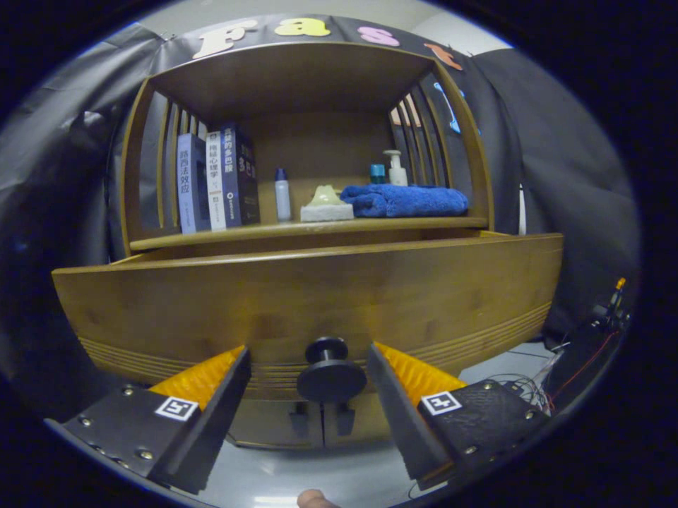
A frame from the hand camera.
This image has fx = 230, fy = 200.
Operator: Depth to the spot at pixel (386, 144), please.
Robot: approx. 590 mm
Operator: Now find how far the spot at pixel (328, 123) is from the spot at pixel (140, 251).
Robot: approx. 586 mm
Operator: Give the depth of the spot at pixel (185, 339) relative to the camera.
Robot: approx. 127 mm
